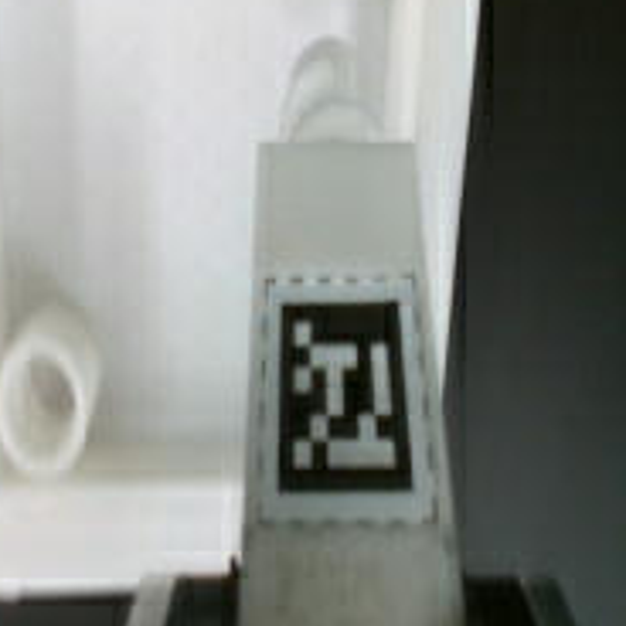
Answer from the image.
1. What is the distance between the camera and the spot at pixel x=195, y=437? Reply in plain English.
Looks like 9.2 in.
2. What is the distance between the camera and the spot at pixel x=25, y=263? Reply in plain English.
Looks like 8.4 in.
3. What is the distance between the camera and the spot at pixel x=569, y=185? Reply in plain English.
Looks like 9.9 in.
